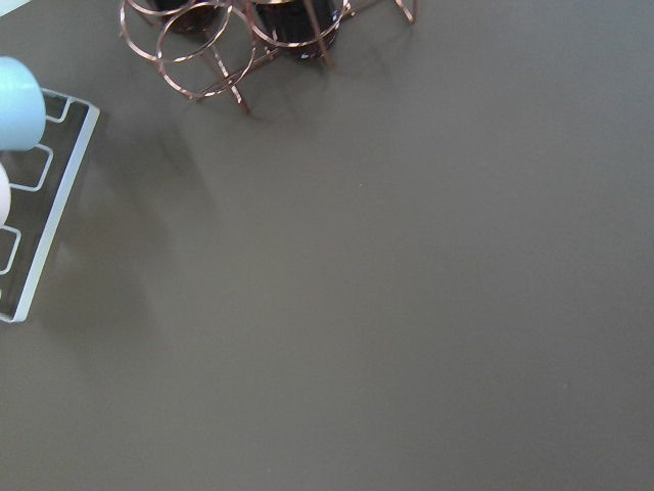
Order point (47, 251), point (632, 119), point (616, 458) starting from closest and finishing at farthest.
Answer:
1. point (616, 458)
2. point (632, 119)
3. point (47, 251)

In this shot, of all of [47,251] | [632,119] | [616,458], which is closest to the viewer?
[616,458]

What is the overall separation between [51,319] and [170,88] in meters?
0.26

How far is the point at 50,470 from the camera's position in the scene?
1.451 ft

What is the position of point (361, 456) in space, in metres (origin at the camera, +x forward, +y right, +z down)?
(0.415, 0.029, 0.182)

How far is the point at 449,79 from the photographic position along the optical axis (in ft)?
1.53

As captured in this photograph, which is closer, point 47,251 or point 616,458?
point 616,458

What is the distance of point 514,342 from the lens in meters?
0.41

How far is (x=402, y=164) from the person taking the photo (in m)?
0.45

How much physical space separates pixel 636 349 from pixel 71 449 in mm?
514

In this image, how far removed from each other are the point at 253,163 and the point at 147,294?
0.16 m

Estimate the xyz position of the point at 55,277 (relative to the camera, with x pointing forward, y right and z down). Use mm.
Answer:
(468, -268, 29)

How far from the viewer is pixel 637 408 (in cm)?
39.5

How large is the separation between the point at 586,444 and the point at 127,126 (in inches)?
20.57

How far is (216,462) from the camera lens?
1.408ft

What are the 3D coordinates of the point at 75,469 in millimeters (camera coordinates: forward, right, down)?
(440, -235, 205)

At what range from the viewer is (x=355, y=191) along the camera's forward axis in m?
0.45

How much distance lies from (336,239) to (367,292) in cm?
5.7

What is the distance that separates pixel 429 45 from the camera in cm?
47.3

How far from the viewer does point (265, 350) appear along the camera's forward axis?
1.439 ft

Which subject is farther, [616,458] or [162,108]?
[162,108]

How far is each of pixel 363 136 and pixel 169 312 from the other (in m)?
0.25

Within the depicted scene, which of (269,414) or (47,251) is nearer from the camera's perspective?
(269,414)
